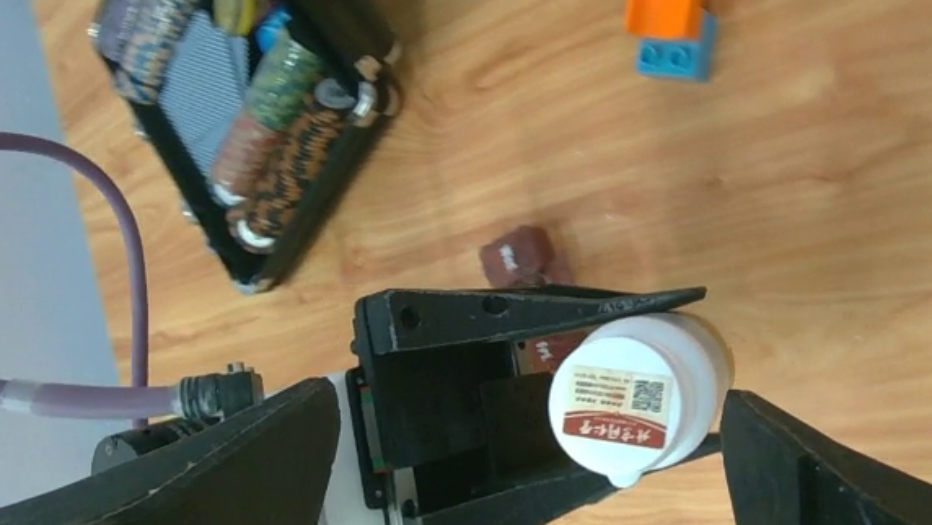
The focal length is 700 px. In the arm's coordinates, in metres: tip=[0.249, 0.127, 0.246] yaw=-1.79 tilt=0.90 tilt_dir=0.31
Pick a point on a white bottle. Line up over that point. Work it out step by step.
White bottle: at (639, 388)
Spot straight below the gripper: (804, 292)
Offset right in the picture ≈ 0.000 m
Offset up in the picture ≈ -0.010 m
Picture right, in the arm's axes = (cos(yaw), sin(yaw)) = (cos(-1.79), sin(-1.79)) = (-0.217, -0.976)
Picture up, in the arm's axes = (-sin(yaw), cos(yaw)) = (0.976, -0.217)
Move = offset right × picture right + offset up × picture up = 0.000 × (-0.217, -0.976) + (-0.010) × (0.976, -0.217) = (-0.010, 0.002) m
New position = tip + move = (0.249, 0.127) + (-0.010, 0.002) = (0.239, 0.129) m
Length of the move = √((-0.010)² + 0.002²) = 0.010 m
Lined up before moving (within 0.02 m)? 0.010 < 0.02, so yes
